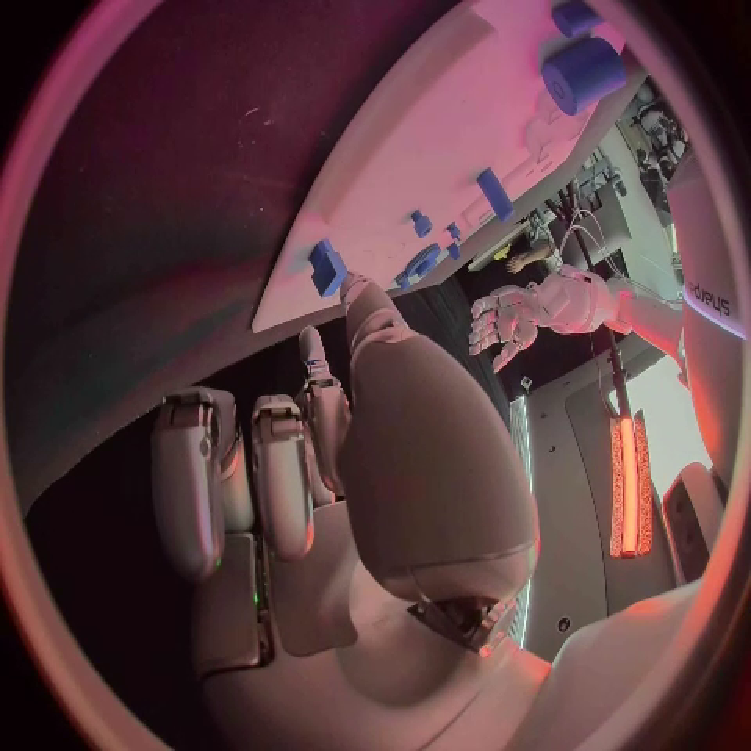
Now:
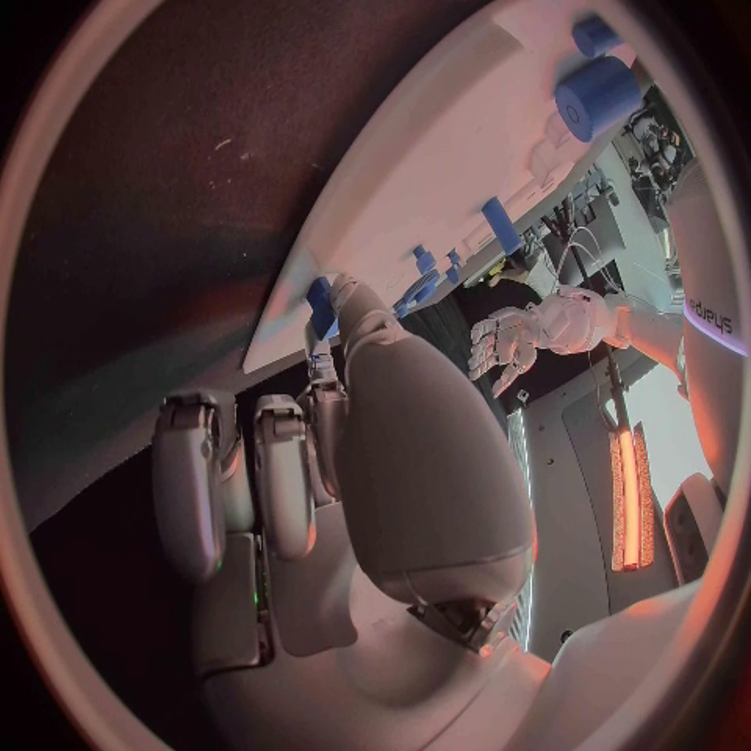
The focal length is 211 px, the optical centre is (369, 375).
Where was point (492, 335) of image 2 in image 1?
[492, 312]
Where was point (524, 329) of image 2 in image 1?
[525, 307]
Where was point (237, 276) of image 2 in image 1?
[252, 230]
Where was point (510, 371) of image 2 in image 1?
[510, 347]
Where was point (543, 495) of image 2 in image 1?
[544, 482]
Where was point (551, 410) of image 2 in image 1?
[554, 398]
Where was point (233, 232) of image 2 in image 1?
[252, 188]
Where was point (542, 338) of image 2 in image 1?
[542, 316]
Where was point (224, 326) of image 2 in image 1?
[237, 280]
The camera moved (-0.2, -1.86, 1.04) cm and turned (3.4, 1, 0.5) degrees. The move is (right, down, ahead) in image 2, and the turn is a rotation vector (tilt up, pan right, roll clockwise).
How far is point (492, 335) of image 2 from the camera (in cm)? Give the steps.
In image 1: (492, 312)
Lens distortion: too large to triangulate
Estimated depth ≈ 38.0 cm
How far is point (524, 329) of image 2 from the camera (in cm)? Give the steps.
In image 1: (525, 307)
Lens distortion: too large to triangulate
Estimated depth ≈ 34.7 cm
